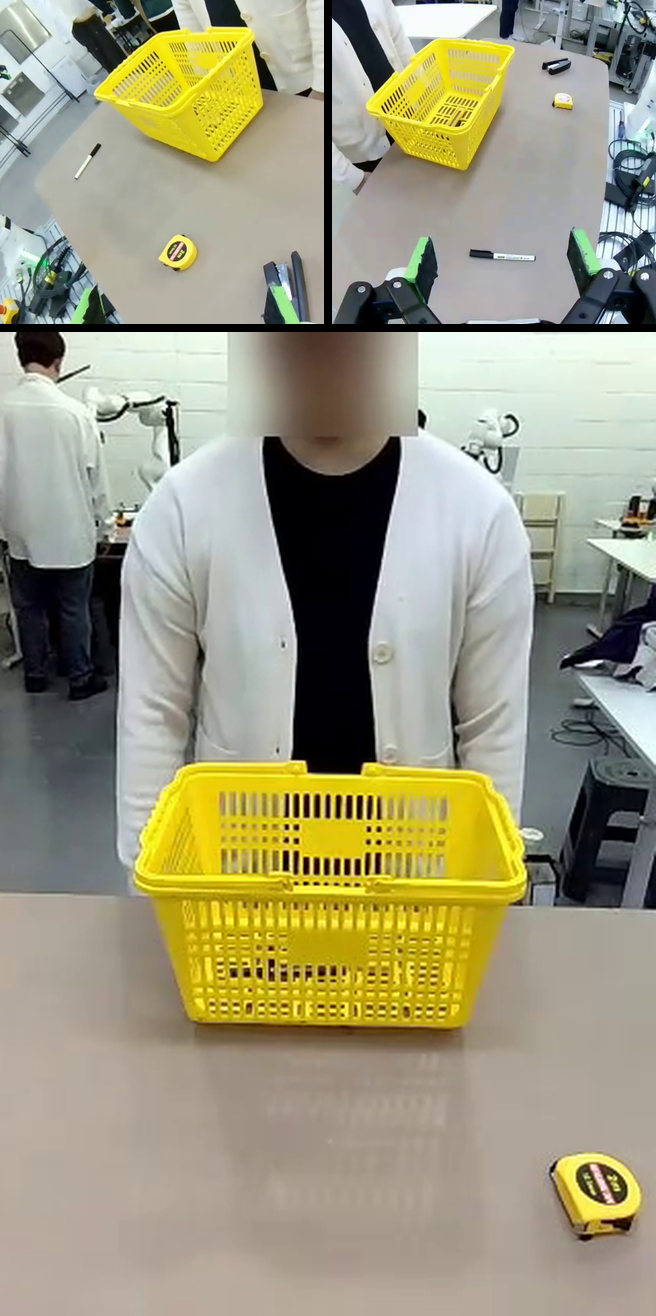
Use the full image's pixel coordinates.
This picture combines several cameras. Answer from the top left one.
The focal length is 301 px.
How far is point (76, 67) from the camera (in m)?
3.98
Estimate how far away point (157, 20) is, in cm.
182.1
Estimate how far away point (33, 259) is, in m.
0.94
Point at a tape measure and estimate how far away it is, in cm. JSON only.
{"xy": [178, 253], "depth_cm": 51.8}
